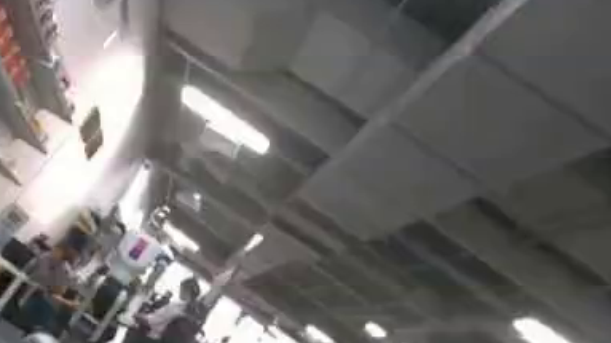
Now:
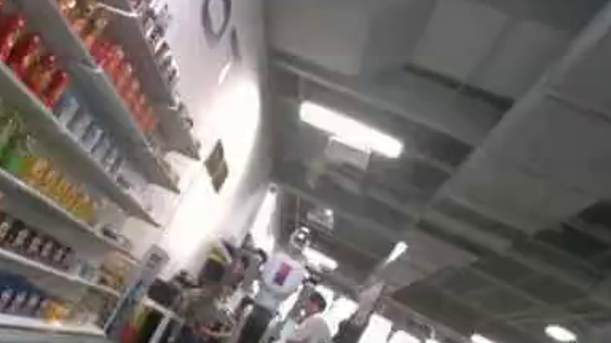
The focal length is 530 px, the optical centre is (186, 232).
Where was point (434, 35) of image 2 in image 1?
[309, 46]
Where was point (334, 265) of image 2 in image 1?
[196, 247]
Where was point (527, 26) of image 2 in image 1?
[385, 56]
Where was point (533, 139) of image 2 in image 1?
[375, 158]
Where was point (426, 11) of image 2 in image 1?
[306, 22]
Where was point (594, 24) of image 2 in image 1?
[434, 66]
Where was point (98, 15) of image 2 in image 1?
out of view
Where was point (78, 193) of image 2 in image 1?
out of view
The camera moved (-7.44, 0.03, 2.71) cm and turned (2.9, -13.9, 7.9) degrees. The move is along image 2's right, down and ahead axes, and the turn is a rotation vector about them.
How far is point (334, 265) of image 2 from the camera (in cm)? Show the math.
In image 1: (196, 247)
Lens distortion: small
Corrected for the turn = (196, 247) rotated by (-2.9, 13.9, -7.9) degrees = (332, 264)
Disparity in x = 332 − 334 = -2 px, too small to triangulate
Depth by eye ≈ 764.3 cm
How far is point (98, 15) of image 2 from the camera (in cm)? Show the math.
In image 1: out of view, so can't triangulate
Depth by eye ≈ 217.4 cm
